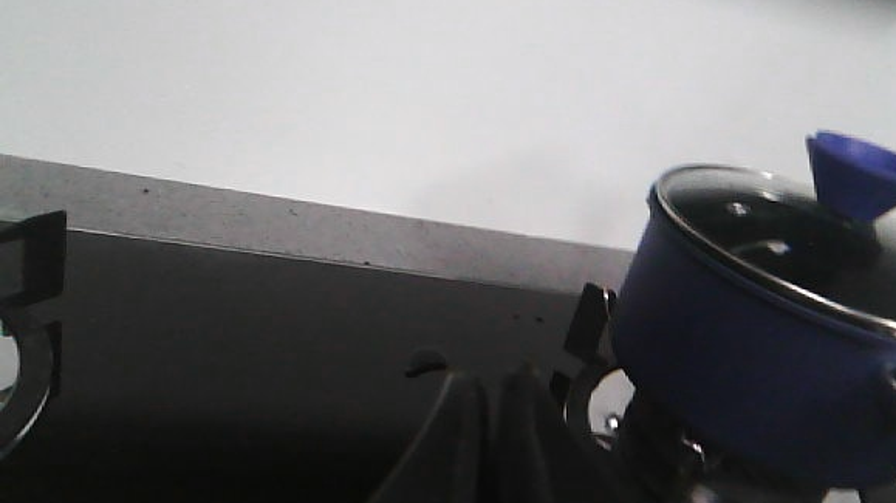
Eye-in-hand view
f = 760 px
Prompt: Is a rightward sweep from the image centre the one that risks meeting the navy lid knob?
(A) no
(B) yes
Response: B

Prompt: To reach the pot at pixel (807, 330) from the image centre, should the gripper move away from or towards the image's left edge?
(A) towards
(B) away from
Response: B

